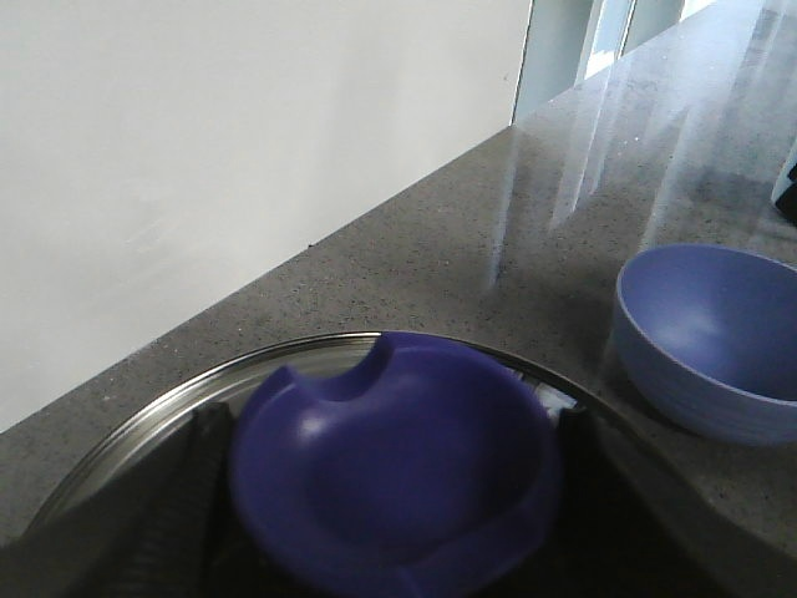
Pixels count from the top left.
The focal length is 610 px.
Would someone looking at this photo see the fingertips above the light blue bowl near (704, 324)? no
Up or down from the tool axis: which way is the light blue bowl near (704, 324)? down
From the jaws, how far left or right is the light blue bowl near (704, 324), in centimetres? 20.6 right
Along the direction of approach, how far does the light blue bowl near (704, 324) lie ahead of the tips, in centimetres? 27.3
